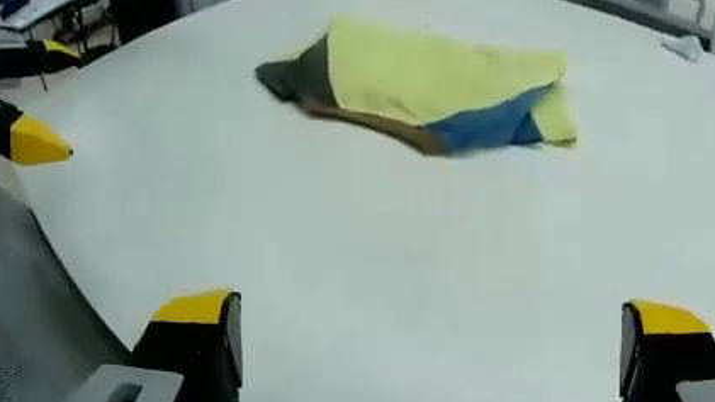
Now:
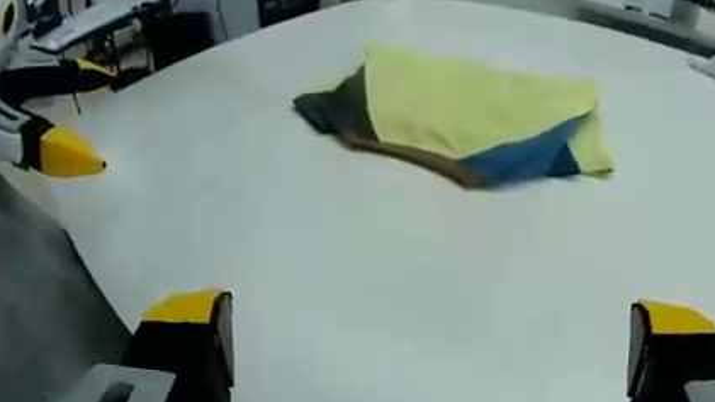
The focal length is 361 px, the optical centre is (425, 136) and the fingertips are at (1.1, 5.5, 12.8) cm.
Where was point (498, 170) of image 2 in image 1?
[460, 138]
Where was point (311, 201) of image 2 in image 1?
[271, 169]
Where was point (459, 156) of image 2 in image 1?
[420, 123]
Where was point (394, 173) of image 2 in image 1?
[355, 140]
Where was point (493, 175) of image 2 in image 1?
[454, 142]
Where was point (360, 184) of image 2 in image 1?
[322, 152]
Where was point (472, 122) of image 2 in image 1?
[436, 92]
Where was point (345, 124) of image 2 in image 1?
[306, 92]
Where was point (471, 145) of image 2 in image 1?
[433, 112]
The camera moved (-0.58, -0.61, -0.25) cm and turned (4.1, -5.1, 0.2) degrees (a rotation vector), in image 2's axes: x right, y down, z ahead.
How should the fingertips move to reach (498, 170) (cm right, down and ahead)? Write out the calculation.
Match in image 1: (460, 138)
Lens distortion: small
Corrected for the turn = (460, 138) rotated by (-4.1, 5.1, -0.2) degrees = (493, 164)
Parallax in y = 164 - 170 = -6 px, too small to triangulate
Estimated depth: about 31.2 cm
Right of the camera: about 6.5 cm
Down from the camera: about 3.0 cm
From the fingertips = (right, down, depth) - fingertips = (6.5, 3.0, 31.2) - (1.1, 5.5, 12.8) = (5.4, -2.5, 18.4) cm
Between the fingers? no
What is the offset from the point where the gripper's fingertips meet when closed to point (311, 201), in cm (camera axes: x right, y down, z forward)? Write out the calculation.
Match in image 1: (271, 169)
Lens distortion: small
Corrected for the turn = (271, 169) rotated by (-4.1, 5.1, -0.2) degrees = (307, 194)
Parallax in y = 194 - 201 = -7 px, too small to triangulate
Estimated depth: about 27.7 cm
Right of the camera: about -9.1 cm
Down from the camera: about 5.2 cm
From the fingertips = (right, down, depth) - fingertips = (-9.1, 5.2, 27.7) - (1.1, 5.5, 12.8) = (-10.2, -0.3, 14.9) cm
Between the fingers? no
